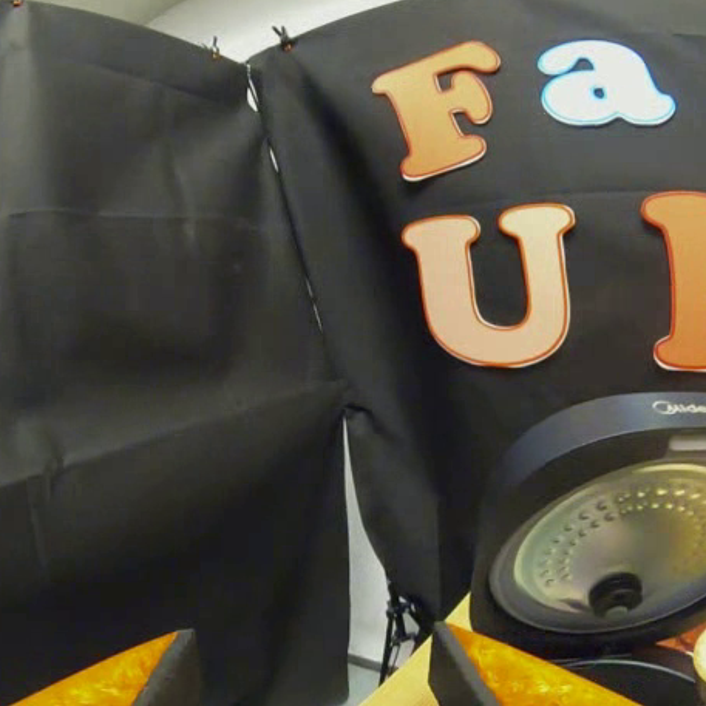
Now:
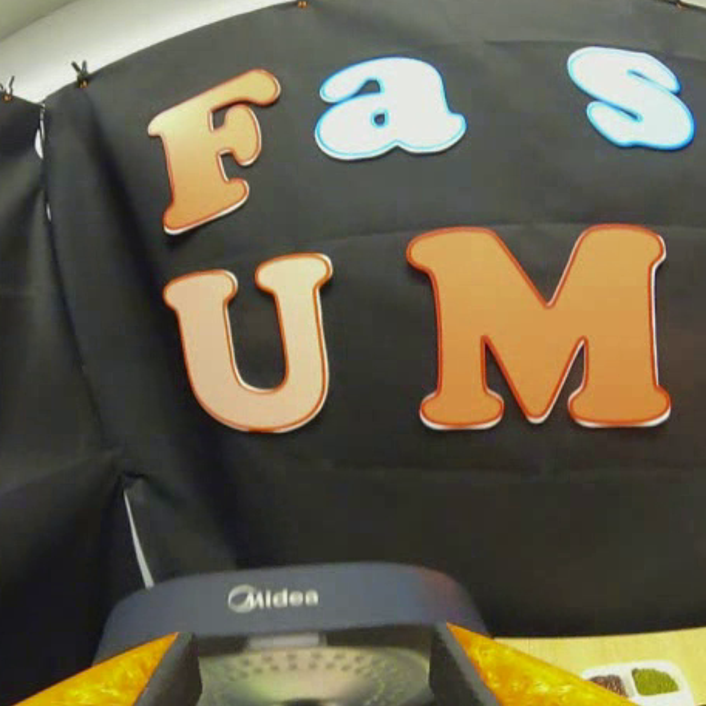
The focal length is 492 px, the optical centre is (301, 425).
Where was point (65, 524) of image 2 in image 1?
[290, 451]
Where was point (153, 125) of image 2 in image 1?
[377, 85]
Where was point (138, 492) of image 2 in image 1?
[358, 424]
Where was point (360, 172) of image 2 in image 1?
[588, 137]
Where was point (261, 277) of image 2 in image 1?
[505, 222]
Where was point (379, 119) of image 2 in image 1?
[598, 93]
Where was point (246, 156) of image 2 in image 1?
[479, 116]
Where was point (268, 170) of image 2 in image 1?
[501, 129]
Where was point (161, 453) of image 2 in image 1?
[382, 389]
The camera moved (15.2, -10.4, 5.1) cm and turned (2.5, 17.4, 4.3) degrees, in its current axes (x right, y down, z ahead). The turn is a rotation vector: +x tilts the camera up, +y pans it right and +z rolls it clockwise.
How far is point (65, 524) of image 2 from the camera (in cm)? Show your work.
In image 1: (290, 451)
Lens distortion: too large to triangulate
Depth by eye ≈ 85.0 cm
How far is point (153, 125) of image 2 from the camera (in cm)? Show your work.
In image 1: (377, 85)
Lens distortion: too large to triangulate
Depth by eye ≈ 79.8 cm
